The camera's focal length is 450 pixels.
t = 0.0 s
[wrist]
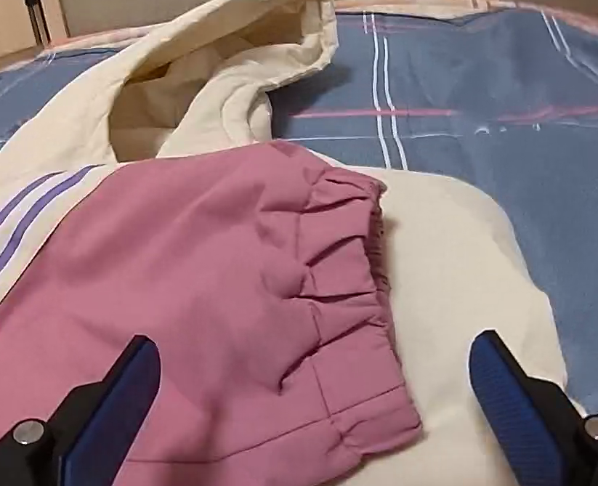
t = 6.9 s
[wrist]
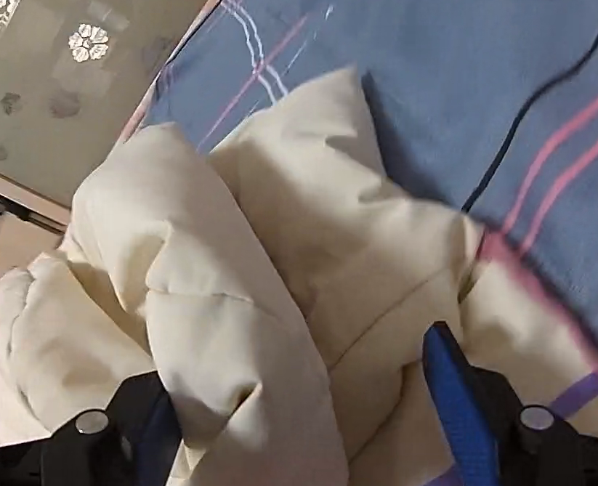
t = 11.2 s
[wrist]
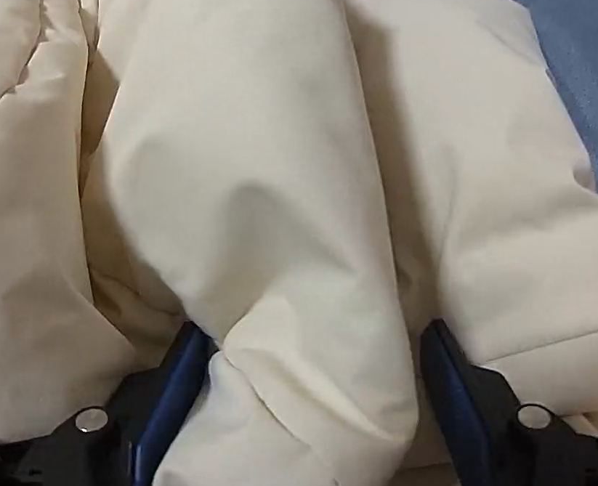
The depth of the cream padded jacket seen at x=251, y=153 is 93 mm.
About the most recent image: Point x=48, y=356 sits 80 mm from the camera.
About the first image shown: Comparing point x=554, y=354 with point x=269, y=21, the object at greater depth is point x=269, y=21.
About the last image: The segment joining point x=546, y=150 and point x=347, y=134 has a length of 62 mm.
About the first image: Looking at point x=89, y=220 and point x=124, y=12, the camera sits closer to point x=89, y=220.
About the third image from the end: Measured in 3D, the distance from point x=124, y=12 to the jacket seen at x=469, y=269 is 1014 mm.
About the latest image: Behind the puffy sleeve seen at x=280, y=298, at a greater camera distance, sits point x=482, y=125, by 29 mm.
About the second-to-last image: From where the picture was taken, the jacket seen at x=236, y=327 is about 107 mm away.
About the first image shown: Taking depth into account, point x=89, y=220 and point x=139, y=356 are 127 mm apart.
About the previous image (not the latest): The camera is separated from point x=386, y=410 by 139 mm.
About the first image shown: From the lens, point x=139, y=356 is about 103 mm away.
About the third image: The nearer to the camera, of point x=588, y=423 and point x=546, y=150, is point x=588, y=423.
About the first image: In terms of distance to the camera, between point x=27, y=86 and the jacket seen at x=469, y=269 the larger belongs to point x=27, y=86.
